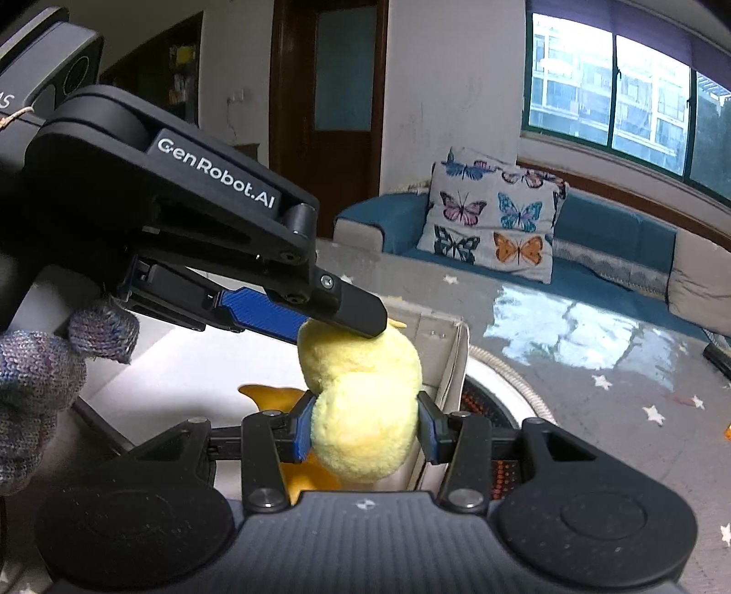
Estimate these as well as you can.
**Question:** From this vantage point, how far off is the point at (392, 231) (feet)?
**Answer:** About 4.1 feet.

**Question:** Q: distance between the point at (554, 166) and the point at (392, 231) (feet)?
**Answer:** It's about 4.8 feet.

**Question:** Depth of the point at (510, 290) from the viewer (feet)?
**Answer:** The point at (510, 290) sits about 1.5 feet away.

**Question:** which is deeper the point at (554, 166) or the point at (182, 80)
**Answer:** The point at (182, 80) is the more distant one.

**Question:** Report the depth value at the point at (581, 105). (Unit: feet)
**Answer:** Depth: 5.5 feet.

